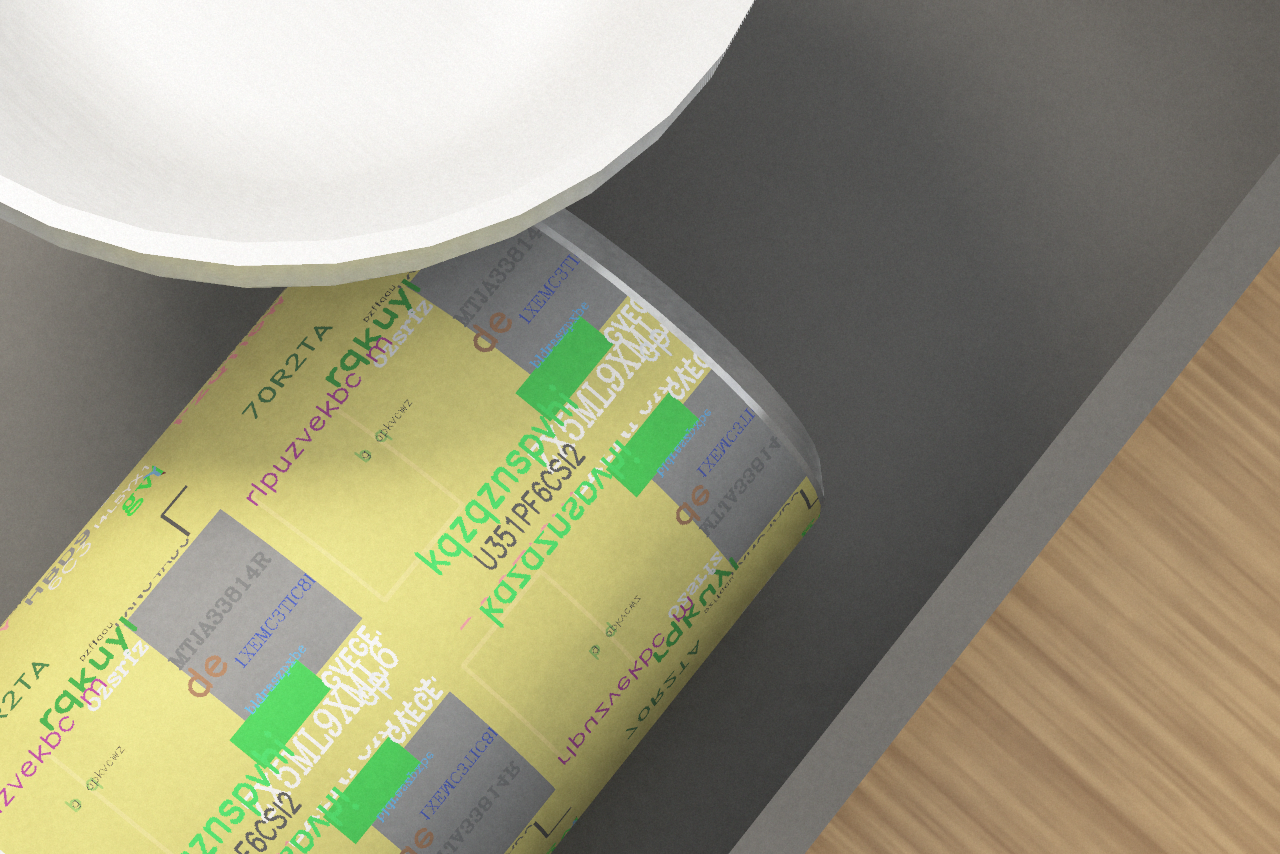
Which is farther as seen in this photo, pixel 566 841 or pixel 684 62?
pixel 566 841

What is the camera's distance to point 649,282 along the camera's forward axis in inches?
16.98

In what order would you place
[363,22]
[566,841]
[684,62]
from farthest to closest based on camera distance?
[566,841], [363,22], [684,62]

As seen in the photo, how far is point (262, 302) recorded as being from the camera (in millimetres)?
503

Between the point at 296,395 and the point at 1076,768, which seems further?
the point at 1076,768

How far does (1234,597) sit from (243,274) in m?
0.170

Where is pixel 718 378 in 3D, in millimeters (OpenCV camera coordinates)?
(10, -6, 431)

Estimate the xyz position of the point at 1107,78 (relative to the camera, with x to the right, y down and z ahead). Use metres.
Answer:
(0.069, -0.052, 0.512)

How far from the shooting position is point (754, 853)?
41.7 cm

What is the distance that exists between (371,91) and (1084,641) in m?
0.134

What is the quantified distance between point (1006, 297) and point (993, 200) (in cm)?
1.5

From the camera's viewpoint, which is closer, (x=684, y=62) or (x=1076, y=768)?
(x=684, y=62)

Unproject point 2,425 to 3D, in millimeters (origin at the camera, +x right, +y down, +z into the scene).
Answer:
(-92, 0, 498)

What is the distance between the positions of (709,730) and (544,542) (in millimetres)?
76

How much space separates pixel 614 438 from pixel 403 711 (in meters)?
0.042

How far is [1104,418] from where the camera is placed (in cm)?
42.8

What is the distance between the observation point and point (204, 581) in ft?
1.387

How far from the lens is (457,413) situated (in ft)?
1.393

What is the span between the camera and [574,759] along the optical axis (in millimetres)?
436

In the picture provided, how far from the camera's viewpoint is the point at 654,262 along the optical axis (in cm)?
50.5

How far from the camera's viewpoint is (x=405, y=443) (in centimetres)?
42.4

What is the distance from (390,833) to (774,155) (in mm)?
135

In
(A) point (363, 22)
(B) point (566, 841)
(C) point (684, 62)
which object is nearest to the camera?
(C) point (684, 62)
